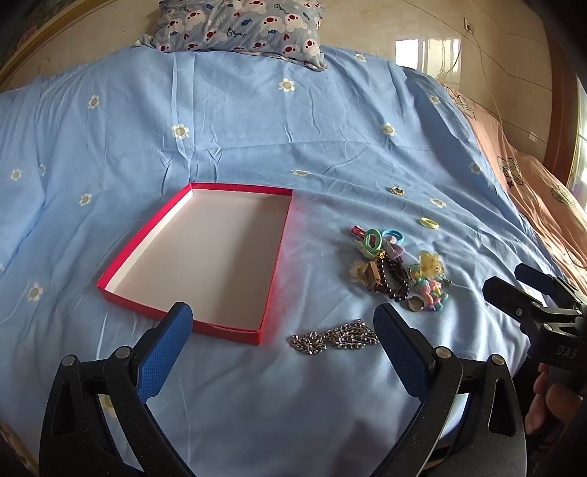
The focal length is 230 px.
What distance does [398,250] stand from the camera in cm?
27.4

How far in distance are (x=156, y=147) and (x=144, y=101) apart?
0.462 feet

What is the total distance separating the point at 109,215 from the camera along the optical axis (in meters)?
0.391

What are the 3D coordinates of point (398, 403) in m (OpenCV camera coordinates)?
(0.097, 0.136, 0.137)

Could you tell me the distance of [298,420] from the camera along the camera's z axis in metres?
0.138

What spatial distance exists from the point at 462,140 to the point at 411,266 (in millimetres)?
612

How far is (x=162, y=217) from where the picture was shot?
1.114ft

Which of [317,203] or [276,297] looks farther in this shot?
[317,203]

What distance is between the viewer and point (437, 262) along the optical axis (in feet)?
0.811

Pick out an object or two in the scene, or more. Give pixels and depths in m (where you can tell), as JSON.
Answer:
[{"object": "box", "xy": [110, 284], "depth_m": 0.226}, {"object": "chain", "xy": [336, 336]}]

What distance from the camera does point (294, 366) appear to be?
180mm

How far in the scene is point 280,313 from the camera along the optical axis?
0.748ft

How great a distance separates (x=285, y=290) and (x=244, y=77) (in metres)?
0.570

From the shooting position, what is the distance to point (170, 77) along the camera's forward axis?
43.0cm

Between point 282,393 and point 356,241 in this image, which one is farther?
point 356,241

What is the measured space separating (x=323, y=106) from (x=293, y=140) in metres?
0.146

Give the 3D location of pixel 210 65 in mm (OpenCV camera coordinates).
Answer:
(-200, -484, 459)

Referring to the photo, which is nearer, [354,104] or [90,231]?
[90,231]
